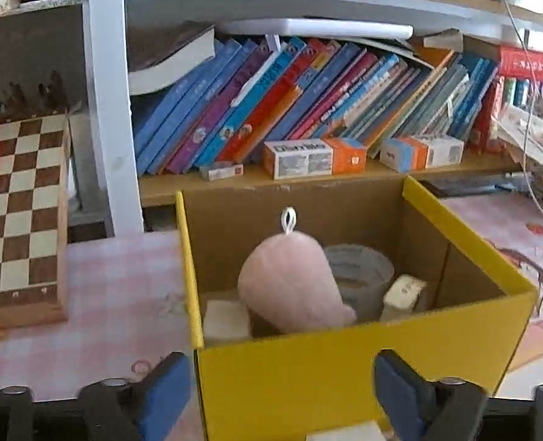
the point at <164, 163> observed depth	0.639 m
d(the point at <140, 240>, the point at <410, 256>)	0.325 m
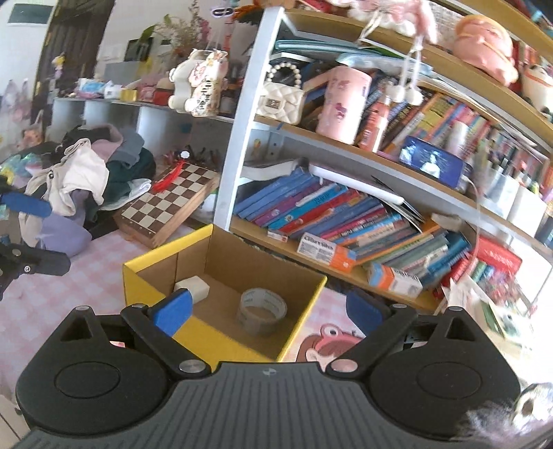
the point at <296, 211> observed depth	0.670 m
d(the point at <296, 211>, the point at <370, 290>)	0.279 m
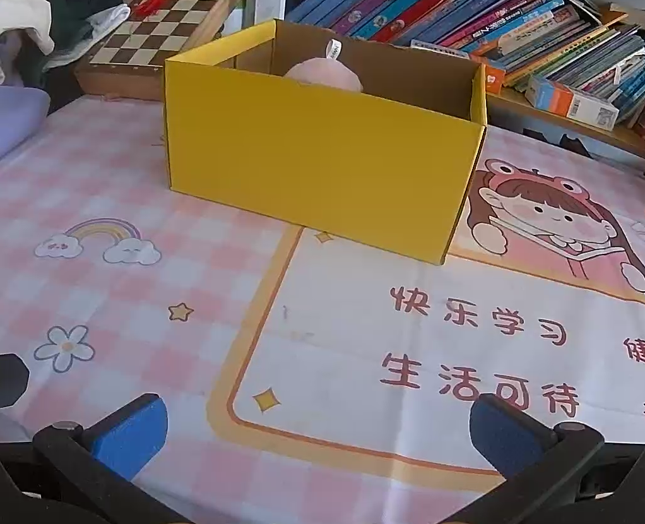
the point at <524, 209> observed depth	0.451 m
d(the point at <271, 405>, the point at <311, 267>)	0.120 m
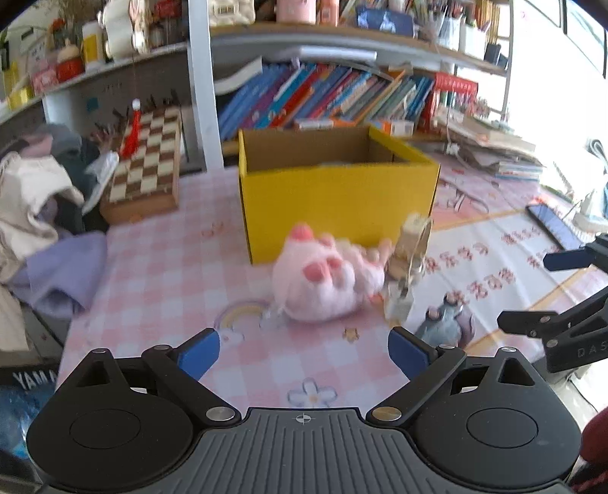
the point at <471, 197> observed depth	0.507 m
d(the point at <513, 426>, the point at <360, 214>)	0.298 m
